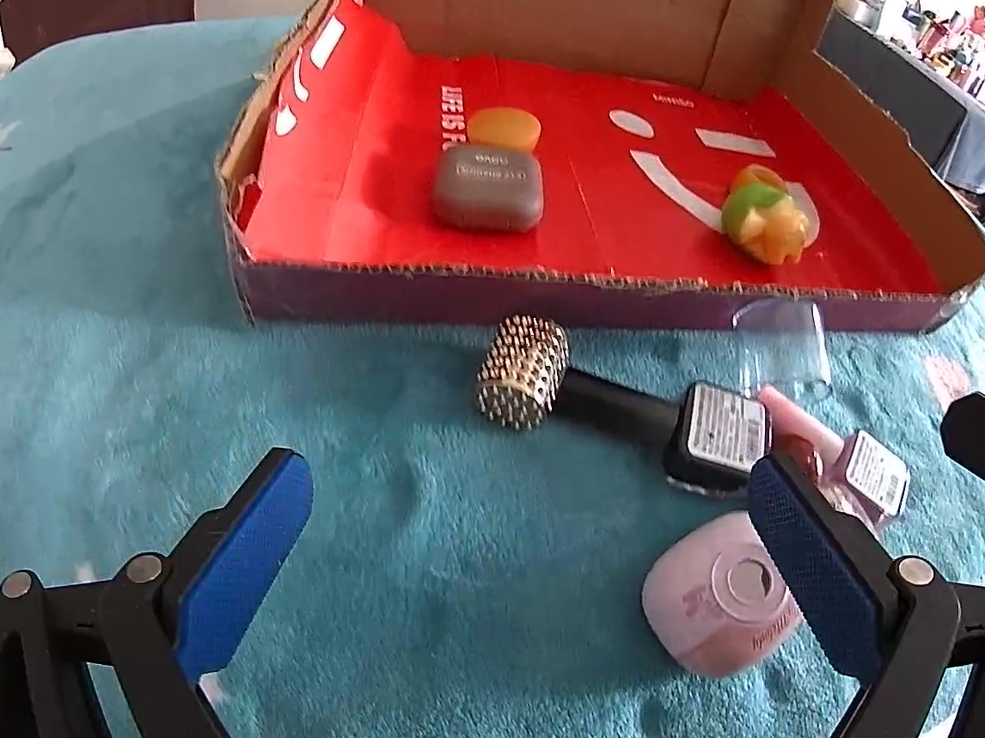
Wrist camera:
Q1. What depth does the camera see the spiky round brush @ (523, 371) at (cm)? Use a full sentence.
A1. The distance between the lens and the spiky round brush @ (523, 371) is 16.3 centimetres.

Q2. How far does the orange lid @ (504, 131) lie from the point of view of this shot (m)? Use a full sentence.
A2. The range from the camera to the orange lid @ (504, 131) is 0.259 metres.

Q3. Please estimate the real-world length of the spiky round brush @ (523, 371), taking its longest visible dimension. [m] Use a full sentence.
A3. A ruler laid along the spiky round brush @ (523, 371) would read about 0.038 metres.

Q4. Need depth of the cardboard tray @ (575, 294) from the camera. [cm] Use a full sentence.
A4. The camera sees the cardboard tray @ (575, 294) at a depth of 17.5 centimetres.

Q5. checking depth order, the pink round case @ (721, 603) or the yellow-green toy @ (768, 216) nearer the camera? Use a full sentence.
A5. Between the pink round case @ (721, 603) and the yellow-green toy @ (768, 216), the lens is nearest to the pink round case.

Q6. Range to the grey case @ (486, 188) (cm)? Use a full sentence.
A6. Along the camera's viewing axis, the grey case @ (486, 188) is 22.3 centimetres out.

